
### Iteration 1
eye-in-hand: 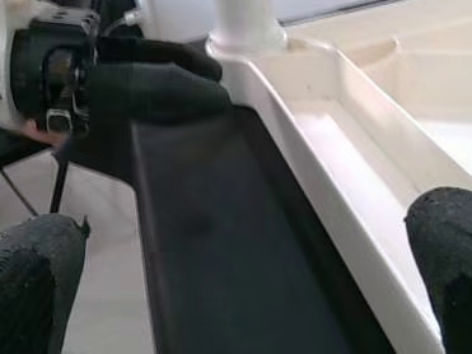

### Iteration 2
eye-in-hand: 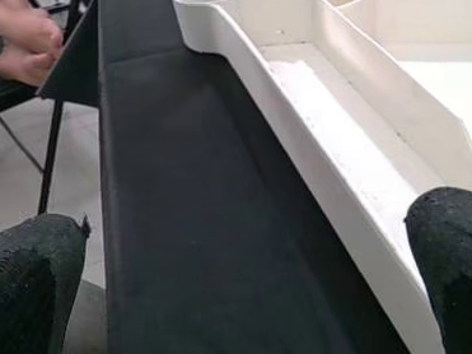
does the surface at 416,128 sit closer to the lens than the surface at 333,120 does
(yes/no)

Yes.

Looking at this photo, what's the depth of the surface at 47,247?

About 84 mm.

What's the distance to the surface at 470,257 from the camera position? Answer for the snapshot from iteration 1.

About 80 mm.

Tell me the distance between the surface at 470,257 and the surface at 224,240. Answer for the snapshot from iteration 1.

About 155 mm.

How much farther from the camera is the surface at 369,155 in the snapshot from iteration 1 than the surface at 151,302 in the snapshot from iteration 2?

60 mm.

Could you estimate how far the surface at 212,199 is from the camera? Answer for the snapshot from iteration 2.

About 240 mm.

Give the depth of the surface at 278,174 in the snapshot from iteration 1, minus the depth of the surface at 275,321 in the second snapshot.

79 mm.

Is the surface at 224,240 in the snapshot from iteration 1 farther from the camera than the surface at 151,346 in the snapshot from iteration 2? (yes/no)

Yes.

